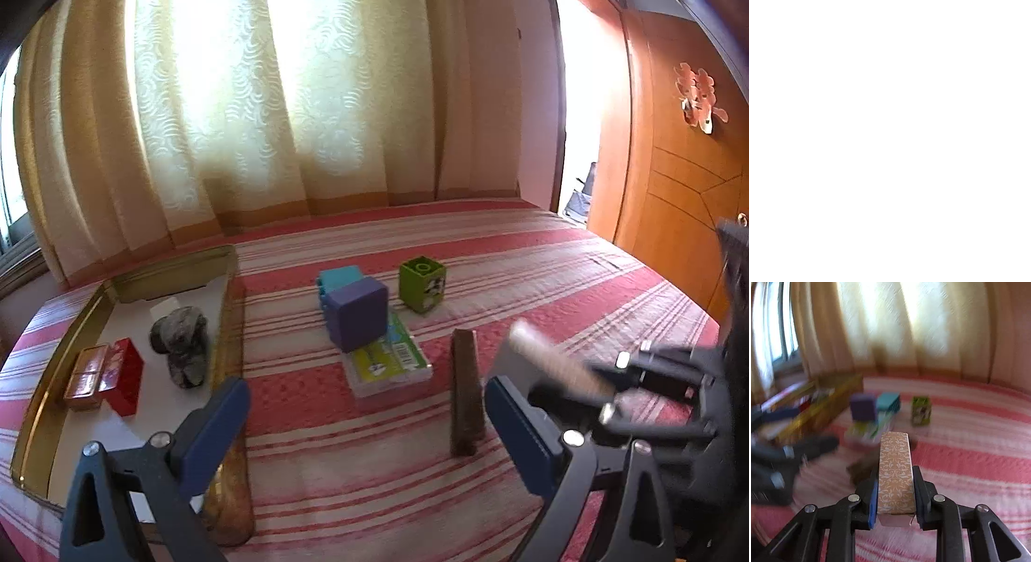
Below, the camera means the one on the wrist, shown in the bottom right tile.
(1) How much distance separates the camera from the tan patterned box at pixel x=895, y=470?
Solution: 0.103 m
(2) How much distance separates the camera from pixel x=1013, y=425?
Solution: 0.224 m
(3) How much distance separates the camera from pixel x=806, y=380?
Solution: 0.671 m
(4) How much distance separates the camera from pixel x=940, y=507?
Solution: 0.064 m
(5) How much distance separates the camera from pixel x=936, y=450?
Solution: 0.194 m
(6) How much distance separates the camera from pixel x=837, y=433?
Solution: 0.248 m
